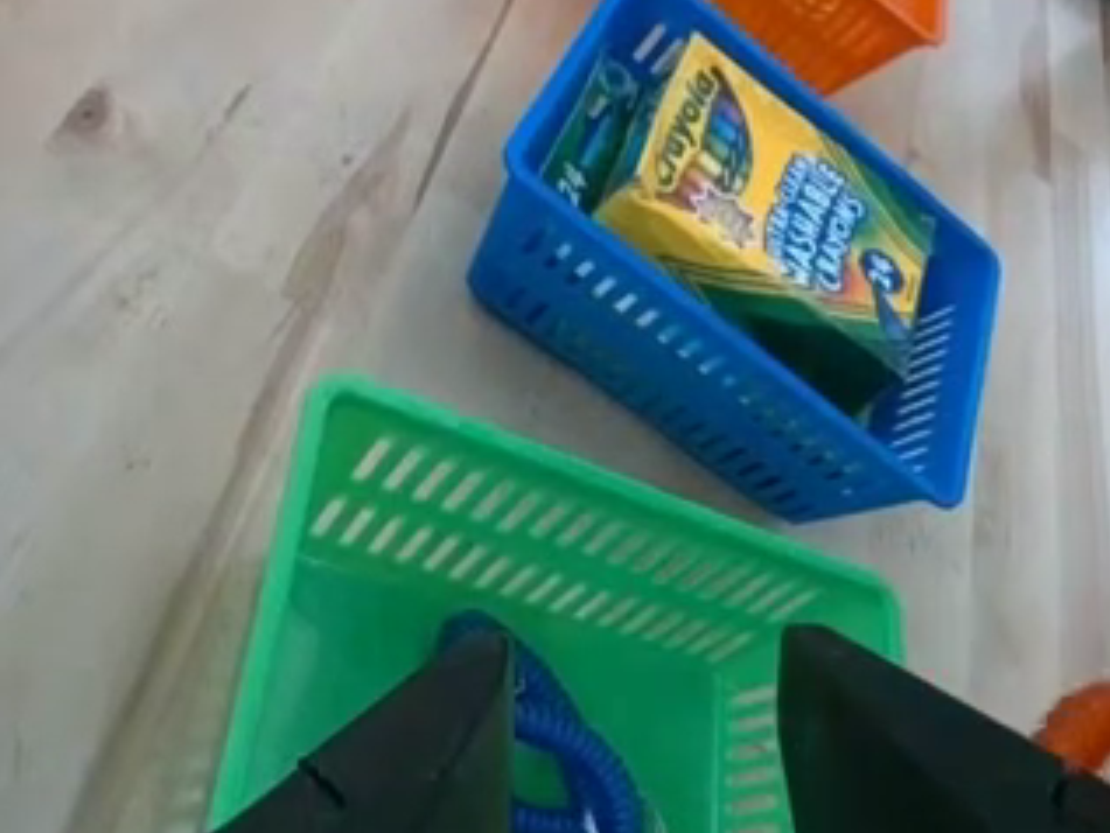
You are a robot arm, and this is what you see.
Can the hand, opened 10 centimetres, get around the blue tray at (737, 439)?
No

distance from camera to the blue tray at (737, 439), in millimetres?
I'd estimate 312 millimetres.

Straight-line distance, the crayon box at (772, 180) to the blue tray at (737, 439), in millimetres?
Close to 74 millimetres.

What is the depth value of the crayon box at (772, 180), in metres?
About 0.317 metres.

